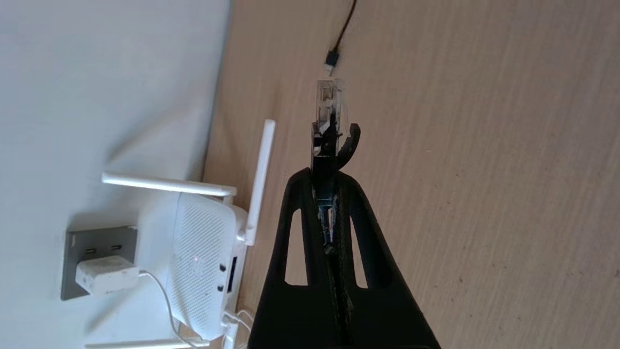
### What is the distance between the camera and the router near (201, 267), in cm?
54.4 cm.

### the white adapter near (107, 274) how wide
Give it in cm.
My estimate is 4.5 cm.

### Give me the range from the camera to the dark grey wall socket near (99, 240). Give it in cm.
Around 43.1 cm.

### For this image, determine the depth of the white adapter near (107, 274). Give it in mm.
It's roughly 418 mm from the lens.

